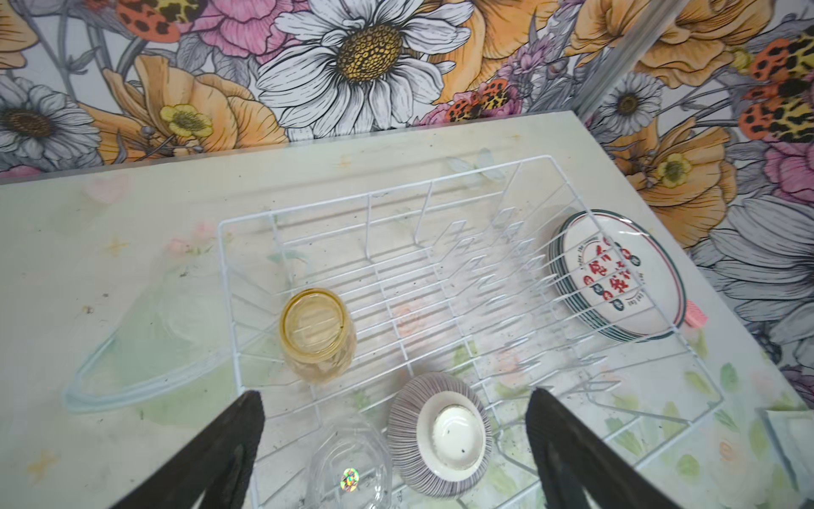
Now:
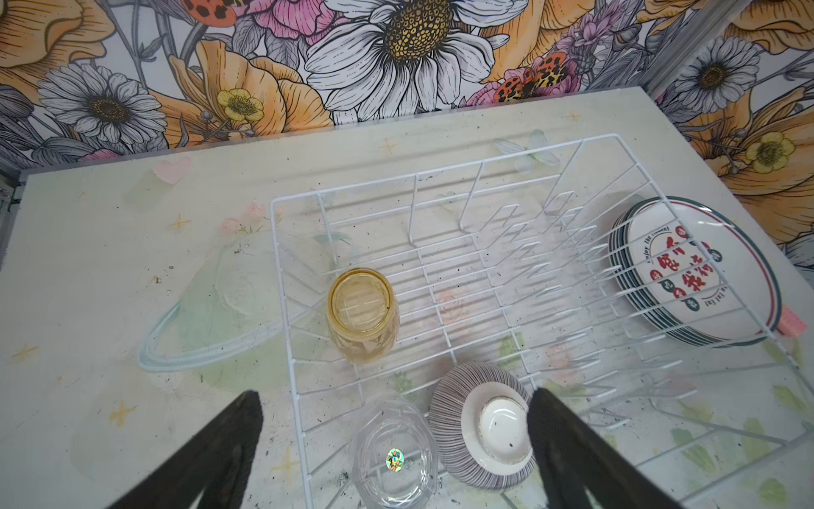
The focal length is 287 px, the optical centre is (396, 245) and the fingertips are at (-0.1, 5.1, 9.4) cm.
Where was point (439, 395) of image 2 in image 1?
[397, 409]
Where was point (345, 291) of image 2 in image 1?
[299, 311]
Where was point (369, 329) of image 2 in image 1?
[322, 350]
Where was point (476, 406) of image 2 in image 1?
[430, 416]
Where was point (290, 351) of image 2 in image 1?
[239, 379]
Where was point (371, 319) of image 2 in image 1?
[325, 339]
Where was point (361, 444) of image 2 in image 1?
[315, 468]
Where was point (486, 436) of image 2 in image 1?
[439, 445]
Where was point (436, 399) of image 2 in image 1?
[393, 413]
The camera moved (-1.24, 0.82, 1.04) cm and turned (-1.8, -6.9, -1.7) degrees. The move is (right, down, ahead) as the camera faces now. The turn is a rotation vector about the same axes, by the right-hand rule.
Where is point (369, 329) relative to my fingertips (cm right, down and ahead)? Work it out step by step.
Same point in image 1: (322, 350)
Lens distortion: small
Without the rotation = (322, 350) rotated by (1.8, 6.9, 1.7) degrees = (356, 336)
Disparity in x = 356 - 369 = -13 px
Pixels from centre = 356 - 396 = -40 px
Depth = (focal length * move right - pixels from centre * move ahead) / disparity = (287 * (-1.24) - (-40) * 1.04) / (-13) = (-355.88 - (-41.6)) / (-13) = -314.28 / (-13) = 24.2 cm
Right of the camera: about -2.4 cm
Down from the camera: about 6.7 cm
Offset = (right, down, depth) - fingertips = (-2.4, 6.7, 24.2) - (-0.1, 5.1, 9.4) = (-2.3, 1.6, 14.8) cm
Between the fingers? no
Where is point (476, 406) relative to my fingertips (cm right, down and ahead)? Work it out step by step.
Same point in image 1: (430, 416)
Lens distortion: small
Without the rotation = (430, 416) rotated by (1.8, 6.9, 1.7) degrees = (460, 409)
Disparity in x = 460 - 476 = -16 px
Pixels from centre = 460 - 396 = 64 px
Depth = (focal length * move right - pixels from centre * move ahead) / disparity = (287 * (-1.24) - 64 * 1.04) / (-16) = (-355.88 - 66.56) / (-16) = -422.44 / (-16) = 26.4 cm
Right of the camera: about 7.4 cm
Down from the camera: about 13.9 cm
Offset = (right, down, depth) - fingertips = (7.4, 13.9, 26.4) - (-0.1, 5.1, 9.4) = (7.5, 8.8, 17.0) cm
Between the fingers? no
